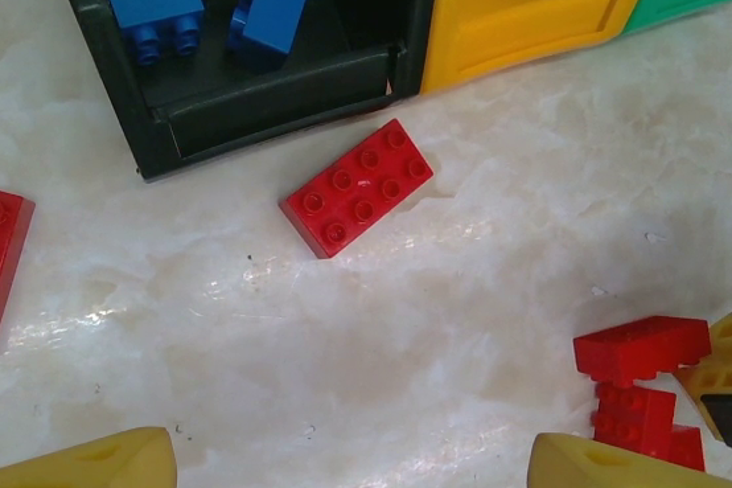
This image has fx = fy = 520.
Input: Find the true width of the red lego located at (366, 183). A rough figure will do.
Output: 3 centimetres.
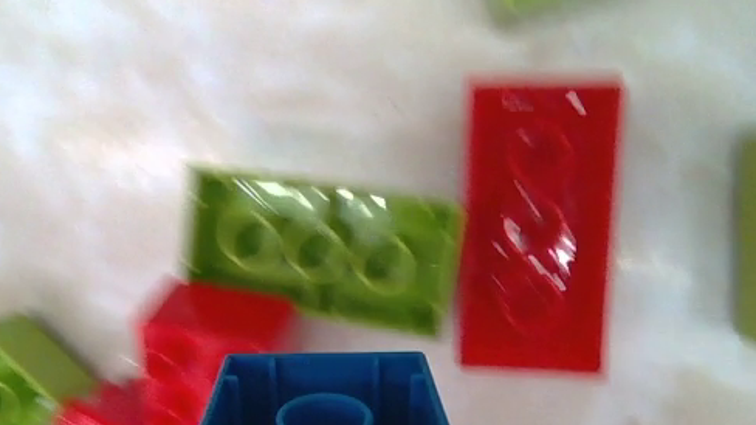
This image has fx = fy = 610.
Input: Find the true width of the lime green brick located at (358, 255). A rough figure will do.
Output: 3 centimetres.
